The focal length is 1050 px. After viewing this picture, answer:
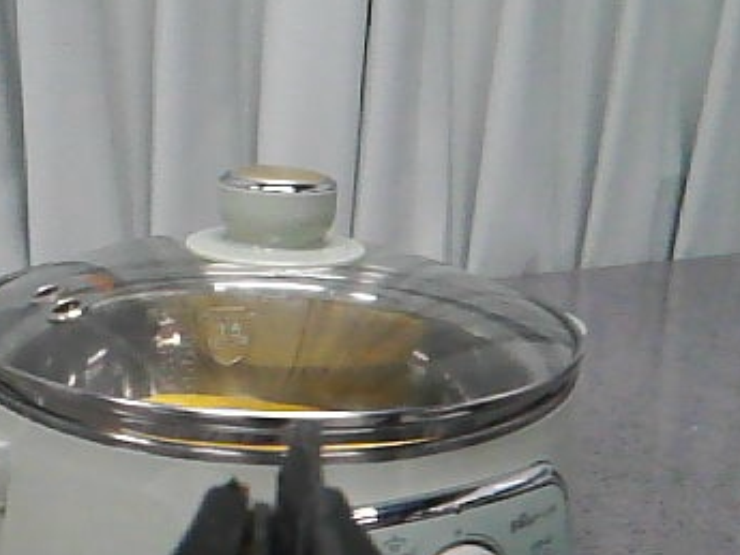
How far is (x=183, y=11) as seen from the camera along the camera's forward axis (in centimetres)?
81.4

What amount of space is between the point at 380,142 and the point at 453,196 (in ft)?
0.329

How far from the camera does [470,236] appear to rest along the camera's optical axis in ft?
3.288

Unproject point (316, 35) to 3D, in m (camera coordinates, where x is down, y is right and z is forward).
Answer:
(-0.198, -0.044, 0.870)

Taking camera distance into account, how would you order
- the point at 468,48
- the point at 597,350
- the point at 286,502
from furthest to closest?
the point at 468,48 > the point at 597,350 > the point at 286,502

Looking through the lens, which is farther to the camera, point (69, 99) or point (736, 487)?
point (69, 99)

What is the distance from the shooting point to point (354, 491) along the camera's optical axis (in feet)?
1.032

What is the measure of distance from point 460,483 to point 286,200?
0.125 m

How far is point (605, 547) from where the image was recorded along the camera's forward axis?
54.8cm

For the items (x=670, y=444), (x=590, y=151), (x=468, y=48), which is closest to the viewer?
(x=670, y=444)

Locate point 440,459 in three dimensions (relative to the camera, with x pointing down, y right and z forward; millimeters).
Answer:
(56, 22, 325)

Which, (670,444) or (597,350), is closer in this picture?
(670,444)

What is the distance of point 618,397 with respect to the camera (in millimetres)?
761

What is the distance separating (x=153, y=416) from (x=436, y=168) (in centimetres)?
66.8

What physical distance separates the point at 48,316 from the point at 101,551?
3.63 inches

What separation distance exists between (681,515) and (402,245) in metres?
0.429

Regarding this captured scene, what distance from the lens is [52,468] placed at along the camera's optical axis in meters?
0.324

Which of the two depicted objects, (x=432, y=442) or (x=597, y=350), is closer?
(x=432, y=442)

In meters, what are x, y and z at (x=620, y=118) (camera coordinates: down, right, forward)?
(-0.151, 0.238, 1.040)

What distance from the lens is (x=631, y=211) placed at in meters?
1.080

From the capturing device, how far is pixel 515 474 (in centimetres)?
34.3

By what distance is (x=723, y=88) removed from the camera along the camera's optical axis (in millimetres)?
1102
